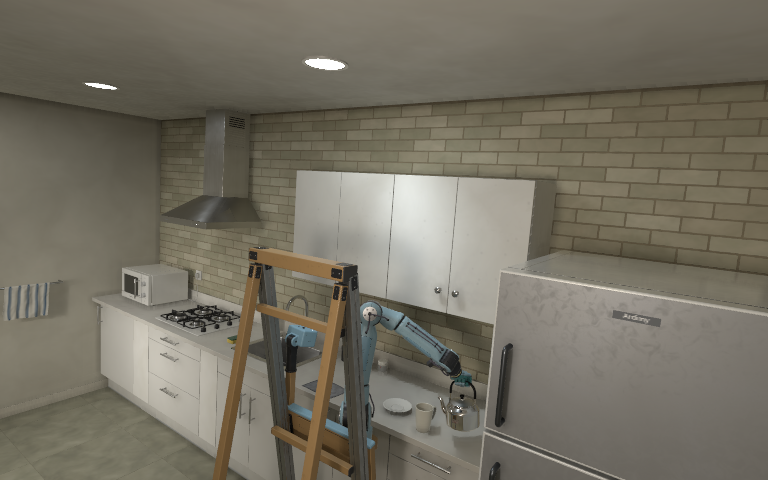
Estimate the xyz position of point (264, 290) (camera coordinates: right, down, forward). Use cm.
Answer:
(-45.7, 19.3, 167.3)

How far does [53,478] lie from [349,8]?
11.019 feet

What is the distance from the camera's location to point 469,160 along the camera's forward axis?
7.883 feet

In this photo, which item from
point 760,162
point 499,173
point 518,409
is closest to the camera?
point 518,409

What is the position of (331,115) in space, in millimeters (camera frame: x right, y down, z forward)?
(-354, -839, 2953)

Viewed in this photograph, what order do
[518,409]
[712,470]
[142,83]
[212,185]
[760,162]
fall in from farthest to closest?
1. [212,185]
2. [142,83]
3. [760,162]
4. [518,409]
5. [712,470]

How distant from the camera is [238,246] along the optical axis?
3598 mm

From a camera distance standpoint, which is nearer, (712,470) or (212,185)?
(712,470)

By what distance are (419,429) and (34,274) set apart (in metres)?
3.358

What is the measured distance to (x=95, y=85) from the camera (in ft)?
8.832

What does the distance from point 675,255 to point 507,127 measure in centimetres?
97.5

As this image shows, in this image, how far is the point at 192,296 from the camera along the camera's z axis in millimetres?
3987

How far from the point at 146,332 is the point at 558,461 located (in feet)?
10.633

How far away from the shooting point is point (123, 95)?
2.995 m

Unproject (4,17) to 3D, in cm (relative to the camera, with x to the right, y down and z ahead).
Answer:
(-136.6, -80.1, 157.6)

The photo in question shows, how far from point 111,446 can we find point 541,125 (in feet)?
11.784

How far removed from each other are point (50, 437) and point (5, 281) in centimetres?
122.8

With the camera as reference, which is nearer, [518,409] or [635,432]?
[635,432]

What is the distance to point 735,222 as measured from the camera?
69.43 inches

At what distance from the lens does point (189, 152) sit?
154.73 inches

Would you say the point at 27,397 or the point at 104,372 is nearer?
the point at 27,397

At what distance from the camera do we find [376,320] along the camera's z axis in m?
1.811

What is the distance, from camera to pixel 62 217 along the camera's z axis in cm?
361.2
